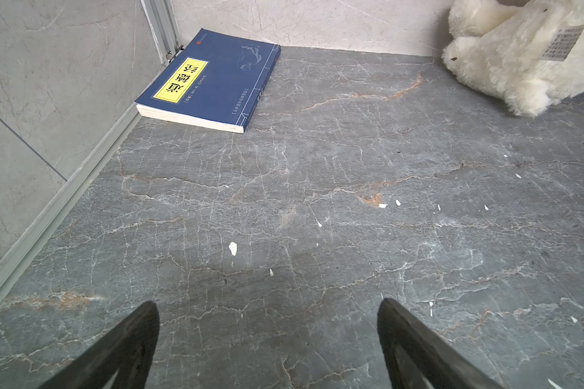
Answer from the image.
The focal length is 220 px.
The lateral correction needed for the blue book at <212, 79> is to the left.
In image space, the end effector points at the blue book at <212, 79> after moving up.
